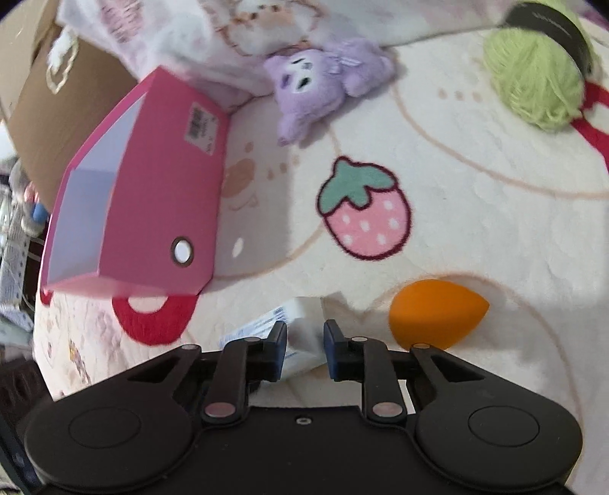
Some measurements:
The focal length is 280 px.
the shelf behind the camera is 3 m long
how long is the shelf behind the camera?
3 m
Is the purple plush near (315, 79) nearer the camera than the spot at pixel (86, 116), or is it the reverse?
the purple plush near (315, 79)
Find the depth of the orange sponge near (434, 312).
13.1 cm
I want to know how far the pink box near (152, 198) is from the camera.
19.5 cm
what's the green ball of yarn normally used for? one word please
knitting
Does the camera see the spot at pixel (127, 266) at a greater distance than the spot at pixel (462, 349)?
yes
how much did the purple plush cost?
can't tell from the photo
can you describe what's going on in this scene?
a black two-jawed gripper is reaching over a white quilted fabric with a strawberry design, with a small whitish box right at its jaws. around it are an orange teardrop-shaped object, a pink box, a purple plush toy and a ball of green yarn. some brown cardboard and other clutter show at the left edge.
